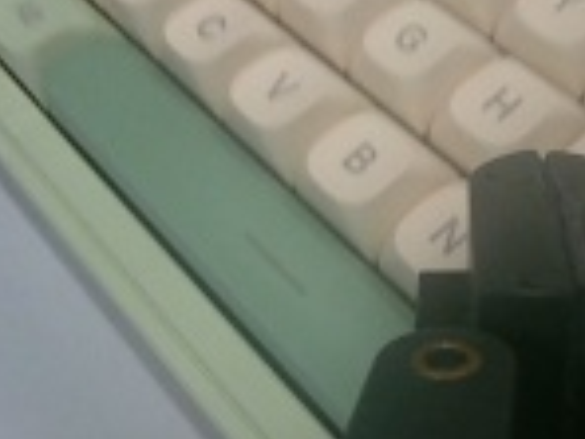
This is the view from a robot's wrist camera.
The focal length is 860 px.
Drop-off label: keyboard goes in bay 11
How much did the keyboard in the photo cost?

The photo can't show what the keyboard cost, so I can't tell.

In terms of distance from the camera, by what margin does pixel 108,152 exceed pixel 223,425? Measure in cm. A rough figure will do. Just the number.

2

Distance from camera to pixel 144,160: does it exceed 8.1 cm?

yes

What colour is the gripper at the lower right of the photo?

The gripper is black.

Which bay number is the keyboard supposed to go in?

The keyboard is supposed to go in bay 11.

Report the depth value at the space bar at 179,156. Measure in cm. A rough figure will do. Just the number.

13

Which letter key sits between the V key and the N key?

The B key

